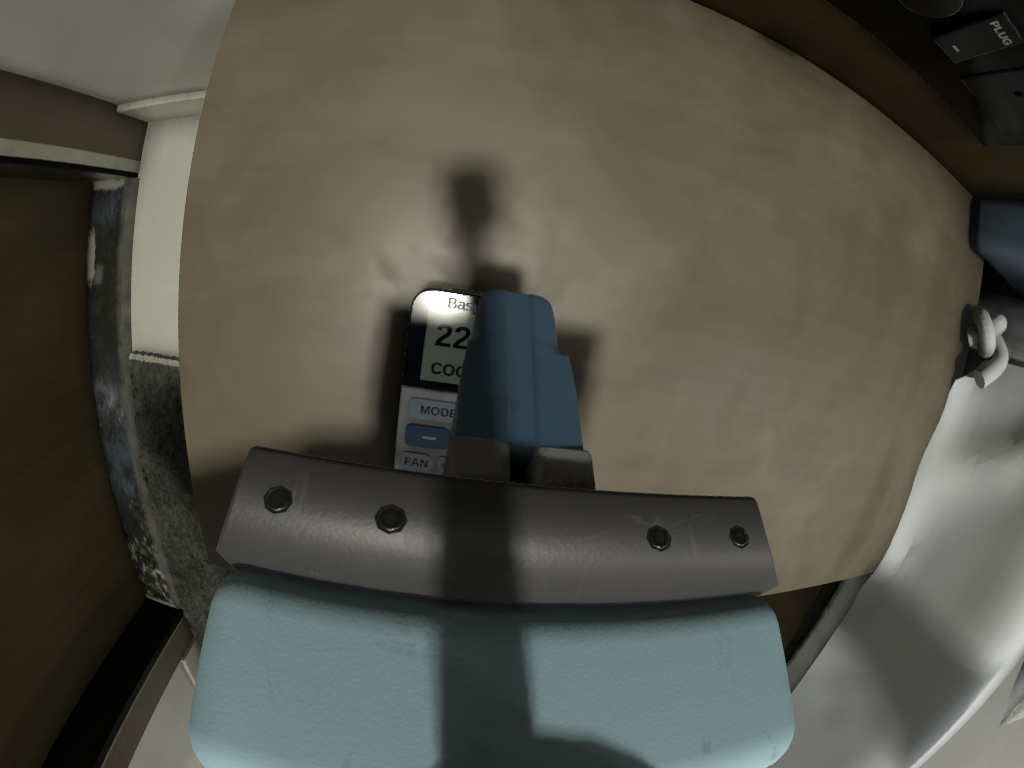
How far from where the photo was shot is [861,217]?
0.642 feet

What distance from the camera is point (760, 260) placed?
19.8 cm

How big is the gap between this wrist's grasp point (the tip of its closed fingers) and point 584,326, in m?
0.078

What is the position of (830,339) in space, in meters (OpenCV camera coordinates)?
(0.195, -0.027, 0.216)

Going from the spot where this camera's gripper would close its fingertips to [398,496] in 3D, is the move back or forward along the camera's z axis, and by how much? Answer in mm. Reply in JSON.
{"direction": "back", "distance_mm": 68}

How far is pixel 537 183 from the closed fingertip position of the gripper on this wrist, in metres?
0.090

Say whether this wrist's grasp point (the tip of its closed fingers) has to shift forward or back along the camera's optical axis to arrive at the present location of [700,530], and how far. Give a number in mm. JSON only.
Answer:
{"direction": "back", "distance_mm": 61}

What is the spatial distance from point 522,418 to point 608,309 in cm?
12.5

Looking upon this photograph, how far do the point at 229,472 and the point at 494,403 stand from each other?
0.638 feet

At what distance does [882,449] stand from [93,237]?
100.7cm

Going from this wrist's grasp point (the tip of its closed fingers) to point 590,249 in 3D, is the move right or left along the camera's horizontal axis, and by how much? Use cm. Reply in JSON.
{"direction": "right", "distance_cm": 3.8}

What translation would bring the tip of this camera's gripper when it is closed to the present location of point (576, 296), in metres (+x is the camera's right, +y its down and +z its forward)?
(0.032, -0.027, 0.064)

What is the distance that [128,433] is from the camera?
532mm

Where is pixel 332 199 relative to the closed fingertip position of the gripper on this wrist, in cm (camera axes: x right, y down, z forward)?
(-7.7, -6.9, 3.9)

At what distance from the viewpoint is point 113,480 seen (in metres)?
0.551

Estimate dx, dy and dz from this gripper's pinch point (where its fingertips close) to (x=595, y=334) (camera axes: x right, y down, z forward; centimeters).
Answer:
(4.1, -1.0, 7.0)

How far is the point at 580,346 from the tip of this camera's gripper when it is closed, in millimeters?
79

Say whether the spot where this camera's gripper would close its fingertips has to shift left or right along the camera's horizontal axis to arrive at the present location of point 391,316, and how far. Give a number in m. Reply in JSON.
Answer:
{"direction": "left", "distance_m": 0.052}

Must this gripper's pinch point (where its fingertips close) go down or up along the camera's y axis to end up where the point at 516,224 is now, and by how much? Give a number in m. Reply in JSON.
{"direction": "up", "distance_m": 0.057}

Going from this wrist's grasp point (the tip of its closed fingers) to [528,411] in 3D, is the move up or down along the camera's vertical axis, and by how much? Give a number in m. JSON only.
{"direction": "down", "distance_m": 0.018}
